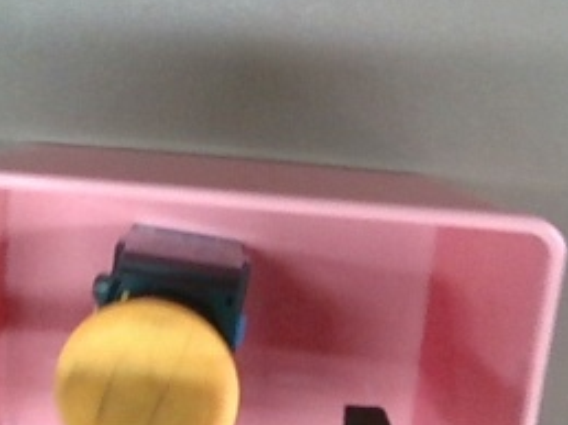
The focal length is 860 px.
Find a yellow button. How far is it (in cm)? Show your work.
Position in the image: (148, 377)
Edge pixels: (63, 420), (234, 363)
Size in the image = sqrt((234 - 63)**2 + (420 - 363)**2) = 180 px
True size ~ 3.7 cm
Depth = focal length * true size / size in the image = 860 * 3.7 / 180 = 17.7 cm
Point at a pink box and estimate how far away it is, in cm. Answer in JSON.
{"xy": [401, 296], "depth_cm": 25.4}
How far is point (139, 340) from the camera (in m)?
0.172
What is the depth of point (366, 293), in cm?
25.4
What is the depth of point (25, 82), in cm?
24.5
